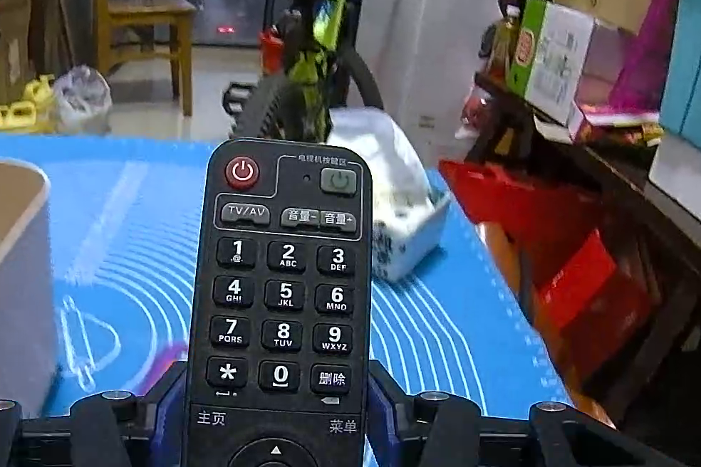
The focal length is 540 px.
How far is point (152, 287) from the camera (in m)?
0.376
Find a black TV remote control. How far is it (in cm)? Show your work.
Pixel: (281, 296)
Edges: (191, 326), (368, 338)
Apparent size = √((368 − 191)² + (338 − 326)²) = 177 px
Physical size ≈ 4.0 cm
Distance = focal length × physical size ÷ apparent size = 540 × 4.0 ÷ 177 = 12.2 cm
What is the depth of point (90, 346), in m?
0.317
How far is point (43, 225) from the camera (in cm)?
23.0
